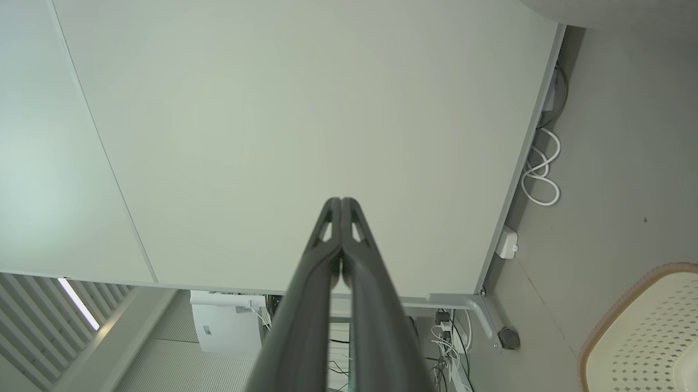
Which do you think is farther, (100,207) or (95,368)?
(95,368)

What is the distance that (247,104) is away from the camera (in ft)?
2.196

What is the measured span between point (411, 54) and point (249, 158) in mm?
481

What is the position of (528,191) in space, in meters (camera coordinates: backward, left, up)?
(-0.813, -0.528, 0.013)

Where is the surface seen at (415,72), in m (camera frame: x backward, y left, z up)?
(-0.630, -0.151, 0.285)

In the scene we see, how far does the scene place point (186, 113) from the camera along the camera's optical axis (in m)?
0.678

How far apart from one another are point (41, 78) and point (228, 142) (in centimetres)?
49.0

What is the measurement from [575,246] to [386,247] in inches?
19.03

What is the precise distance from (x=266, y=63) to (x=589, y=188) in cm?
77.3

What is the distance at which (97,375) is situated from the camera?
6.661 ft

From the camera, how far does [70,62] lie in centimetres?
61.3

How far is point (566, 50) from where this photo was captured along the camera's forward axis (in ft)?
2.158

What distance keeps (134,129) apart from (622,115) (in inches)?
43.72

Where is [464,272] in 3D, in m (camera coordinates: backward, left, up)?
(-0.941, -0.390, -0.258)

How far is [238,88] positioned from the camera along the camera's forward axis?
65.2 cm

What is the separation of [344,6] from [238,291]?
0.959m

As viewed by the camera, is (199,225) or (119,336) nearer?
(199,225)

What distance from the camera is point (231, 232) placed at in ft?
2.861

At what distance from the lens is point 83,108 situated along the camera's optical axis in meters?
0.668

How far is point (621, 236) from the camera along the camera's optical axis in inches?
20.32

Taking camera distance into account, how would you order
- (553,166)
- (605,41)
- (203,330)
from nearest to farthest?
(605,41) → (553,166) → (203,330)

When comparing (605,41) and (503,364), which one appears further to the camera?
(503,364)

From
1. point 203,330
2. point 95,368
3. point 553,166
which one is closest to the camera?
point 553,166
